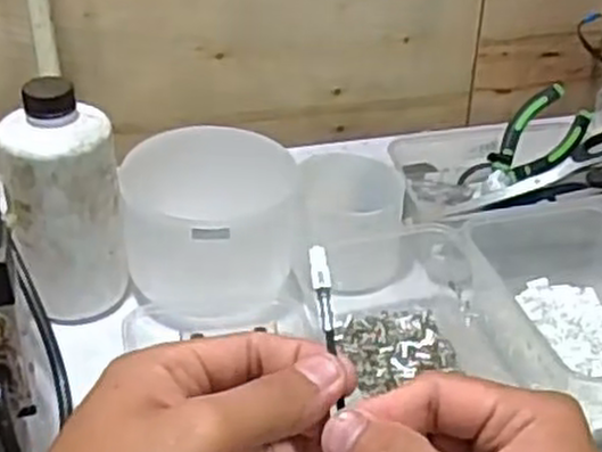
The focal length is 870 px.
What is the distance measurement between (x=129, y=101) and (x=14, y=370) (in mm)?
492

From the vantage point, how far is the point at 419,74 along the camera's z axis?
37.99 inches

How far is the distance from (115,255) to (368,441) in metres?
0.361

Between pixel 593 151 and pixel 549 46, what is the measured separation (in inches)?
13.85

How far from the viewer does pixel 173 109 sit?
90.2 cm

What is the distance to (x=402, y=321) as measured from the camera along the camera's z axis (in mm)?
602

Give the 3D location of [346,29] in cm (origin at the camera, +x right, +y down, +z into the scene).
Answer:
(4.8, -20.8, 91.4)

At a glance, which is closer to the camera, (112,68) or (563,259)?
(563,259)

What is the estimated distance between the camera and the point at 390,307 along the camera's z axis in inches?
24.15

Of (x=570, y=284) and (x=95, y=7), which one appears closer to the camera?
(x=570, y=284)

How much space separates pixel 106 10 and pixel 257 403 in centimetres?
64.1

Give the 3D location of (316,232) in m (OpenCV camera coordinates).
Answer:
(0.011, 0.005, 0.611)

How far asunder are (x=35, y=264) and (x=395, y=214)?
250 mm

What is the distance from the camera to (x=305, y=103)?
3.125 ft

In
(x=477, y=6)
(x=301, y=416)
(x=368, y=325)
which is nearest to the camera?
(x=301, y=416)

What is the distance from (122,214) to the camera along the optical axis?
59.6 cm

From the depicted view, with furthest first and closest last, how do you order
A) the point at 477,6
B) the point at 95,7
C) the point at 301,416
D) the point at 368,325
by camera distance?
the point at 477,6 > the point at 95,7 > the point at 368,325 > the point at 301,416

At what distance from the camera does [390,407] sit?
295 millimetres

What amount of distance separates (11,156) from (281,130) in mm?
454

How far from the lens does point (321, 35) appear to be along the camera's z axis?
35.86 inches

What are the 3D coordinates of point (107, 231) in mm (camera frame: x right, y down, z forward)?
(-129, 4, 590)

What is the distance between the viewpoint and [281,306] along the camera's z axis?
1.960 ft

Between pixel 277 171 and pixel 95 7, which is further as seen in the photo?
pixel 95 7
